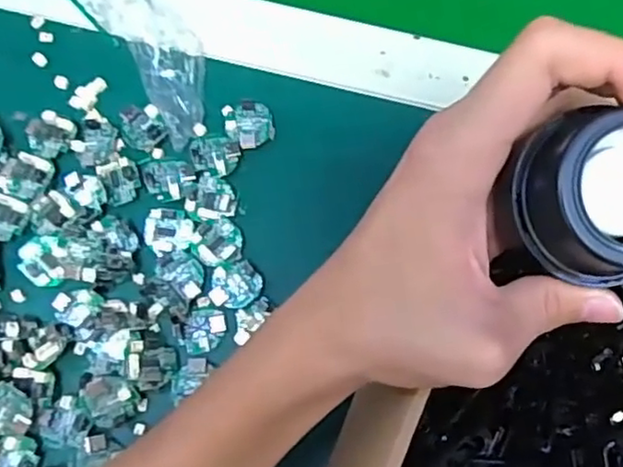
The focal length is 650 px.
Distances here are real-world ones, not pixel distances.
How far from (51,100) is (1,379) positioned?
14.5cm

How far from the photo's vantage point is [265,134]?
345 mm

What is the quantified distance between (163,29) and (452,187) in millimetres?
236

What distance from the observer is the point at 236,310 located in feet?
1.034

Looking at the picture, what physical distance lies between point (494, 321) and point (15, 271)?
24.1 centimetres

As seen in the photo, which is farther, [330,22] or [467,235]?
[330,22]

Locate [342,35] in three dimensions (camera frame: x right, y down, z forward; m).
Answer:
(0.019, -0.109, 0.371)

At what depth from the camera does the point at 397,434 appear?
0.229 m

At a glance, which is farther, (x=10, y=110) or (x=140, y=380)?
(x=10, y=110)

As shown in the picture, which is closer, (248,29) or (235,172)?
(235,172)

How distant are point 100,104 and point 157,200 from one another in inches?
2.59

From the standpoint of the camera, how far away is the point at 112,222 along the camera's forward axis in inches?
13.08

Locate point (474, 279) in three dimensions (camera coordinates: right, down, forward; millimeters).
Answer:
(50, 14, 194)

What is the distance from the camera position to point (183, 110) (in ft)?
1.120

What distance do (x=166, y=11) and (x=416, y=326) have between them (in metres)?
0.258

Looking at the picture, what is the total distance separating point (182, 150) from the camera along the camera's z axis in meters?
0.340

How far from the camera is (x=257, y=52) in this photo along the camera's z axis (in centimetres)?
36.9

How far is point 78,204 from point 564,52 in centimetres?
24.4

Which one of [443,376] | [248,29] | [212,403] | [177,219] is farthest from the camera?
[248,29]

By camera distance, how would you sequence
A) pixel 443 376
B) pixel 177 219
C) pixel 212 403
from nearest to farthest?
1. pixel 443 376
2. pixel 212 403
3. pixel 177 219

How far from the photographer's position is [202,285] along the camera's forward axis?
320 millimetres

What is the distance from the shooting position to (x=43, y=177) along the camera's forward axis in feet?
1.124

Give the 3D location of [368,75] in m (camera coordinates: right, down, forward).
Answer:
(0.032, -0.085, 0.356)
